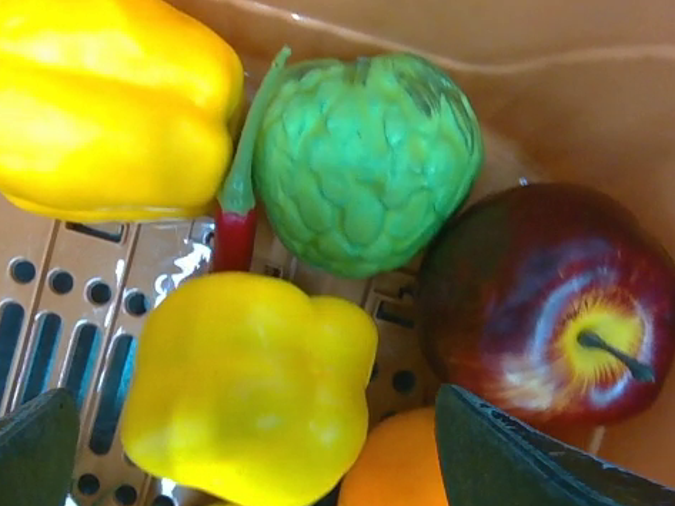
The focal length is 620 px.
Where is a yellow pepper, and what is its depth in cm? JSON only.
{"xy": [103, 83], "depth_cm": 17.5}
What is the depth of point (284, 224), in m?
0.195
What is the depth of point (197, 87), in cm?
18.2
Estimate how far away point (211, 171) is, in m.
0.192
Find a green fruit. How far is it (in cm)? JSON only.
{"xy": [367, 157], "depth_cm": 16.9}
